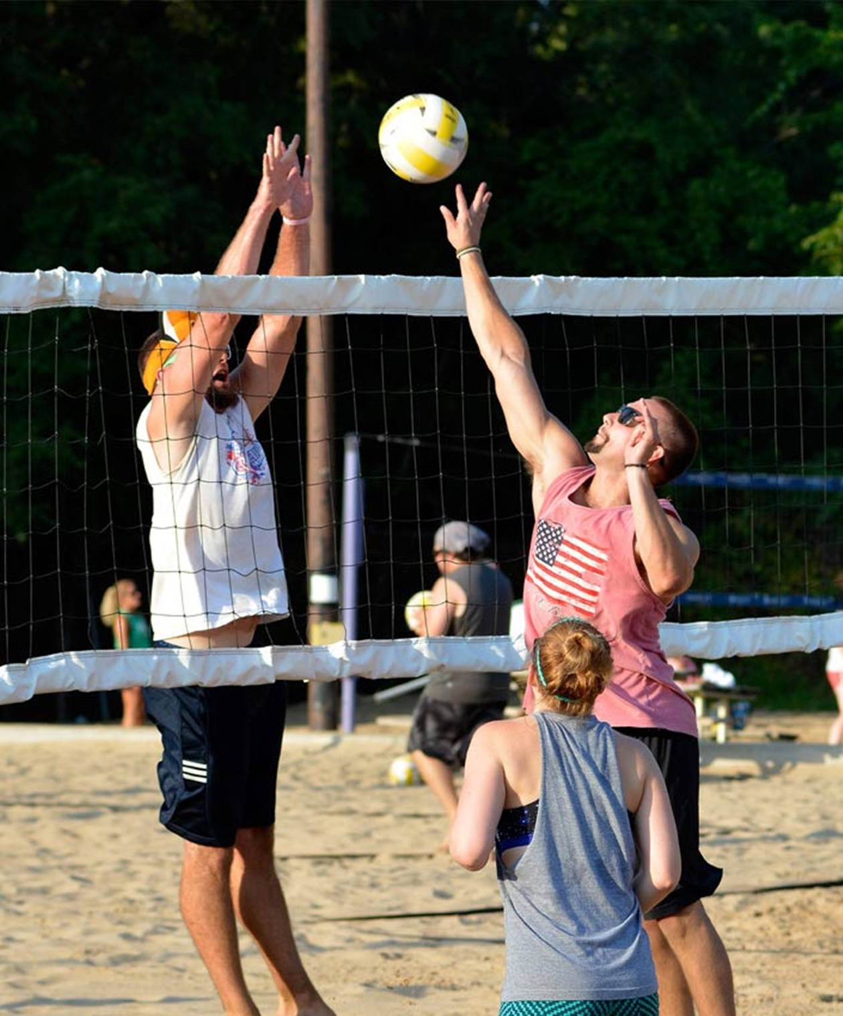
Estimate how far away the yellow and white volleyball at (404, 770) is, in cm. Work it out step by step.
Opposite edges: (387, 776), (420, 776)
Actual span ≈ 20.2 cm
Apparent span = 420 - 387 = 33 px
Focal length ≈ 3190 px
Distance = focal length · actual span / apparent span = 3190 · 20.2 / 33 = 1952.7 cm
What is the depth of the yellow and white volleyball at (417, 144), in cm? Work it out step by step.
Opposite edges: (377, 140), (468, 140)
Actual span ≈ 28.8 cm
Apparent span = 468 - 377 = 91 px
Distance = focal length · actual span / apparent span = 3190 · 28.8 / 91 = 1009.6 cm
